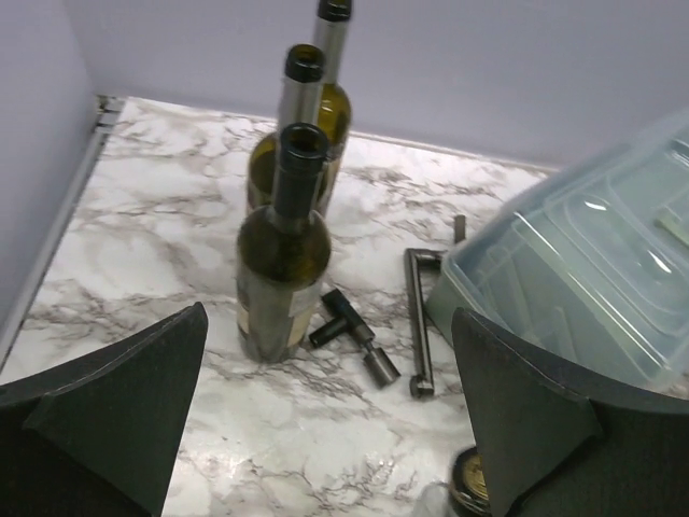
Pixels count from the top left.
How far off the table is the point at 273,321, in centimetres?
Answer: about 12.0cm
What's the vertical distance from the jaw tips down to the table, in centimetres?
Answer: about 32.4cm
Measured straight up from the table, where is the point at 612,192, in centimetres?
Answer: about 21.2cm
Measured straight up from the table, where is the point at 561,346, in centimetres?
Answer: about 14.8cm
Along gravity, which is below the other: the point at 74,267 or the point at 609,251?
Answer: the point at 74,267
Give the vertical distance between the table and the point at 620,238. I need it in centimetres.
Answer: about 21.3cm
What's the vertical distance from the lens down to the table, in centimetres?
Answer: about 45.9cm
